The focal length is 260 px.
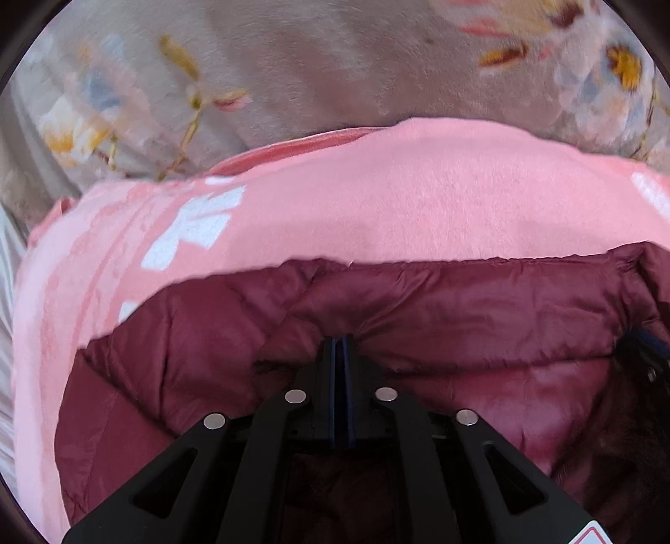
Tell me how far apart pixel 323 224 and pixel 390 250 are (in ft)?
0.156

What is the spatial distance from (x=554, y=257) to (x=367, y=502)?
5.94 inches

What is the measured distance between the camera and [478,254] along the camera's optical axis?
0.123 metres

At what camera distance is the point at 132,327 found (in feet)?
0.403

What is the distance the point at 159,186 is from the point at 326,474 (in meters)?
0.369

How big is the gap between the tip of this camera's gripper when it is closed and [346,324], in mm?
25

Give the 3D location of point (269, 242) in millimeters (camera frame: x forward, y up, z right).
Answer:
(165, 26, -45)

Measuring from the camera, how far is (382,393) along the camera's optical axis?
7.5 cm

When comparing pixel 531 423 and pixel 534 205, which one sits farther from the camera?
pixel 534 205

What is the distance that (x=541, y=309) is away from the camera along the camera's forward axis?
0.089 metres

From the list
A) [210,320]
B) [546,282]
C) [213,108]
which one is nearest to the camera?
[546,282]

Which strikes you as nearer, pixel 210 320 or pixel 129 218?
pixel 210 320

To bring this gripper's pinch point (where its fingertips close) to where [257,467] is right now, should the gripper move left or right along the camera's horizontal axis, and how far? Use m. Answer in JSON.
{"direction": "left", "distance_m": 0.018}

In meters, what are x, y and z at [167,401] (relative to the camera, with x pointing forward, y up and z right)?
(0.097, -0.058, -0.082)

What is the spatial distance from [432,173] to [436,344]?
120 millimetres

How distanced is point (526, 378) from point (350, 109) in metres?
0.251

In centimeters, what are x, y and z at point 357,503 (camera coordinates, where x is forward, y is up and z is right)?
(6.8, -8.0, 0.8)

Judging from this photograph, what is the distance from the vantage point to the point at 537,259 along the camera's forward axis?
101mm

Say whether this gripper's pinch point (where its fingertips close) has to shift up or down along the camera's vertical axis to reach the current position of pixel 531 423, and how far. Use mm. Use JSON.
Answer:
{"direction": "down", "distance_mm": 20}

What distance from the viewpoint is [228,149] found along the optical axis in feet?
0.837

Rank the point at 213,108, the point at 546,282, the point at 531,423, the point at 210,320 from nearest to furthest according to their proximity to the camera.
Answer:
1. the point at 531,423
2. the point at 546,282
3. the point at 210,320
4. the point at 213,108

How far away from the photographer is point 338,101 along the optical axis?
200mm

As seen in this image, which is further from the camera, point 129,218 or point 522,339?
point 129,218

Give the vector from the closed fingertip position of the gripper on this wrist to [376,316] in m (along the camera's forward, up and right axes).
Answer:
(-0.020, 0.020, 0.017)

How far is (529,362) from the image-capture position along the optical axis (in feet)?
0.274

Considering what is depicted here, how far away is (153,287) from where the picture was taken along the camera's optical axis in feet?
0.550
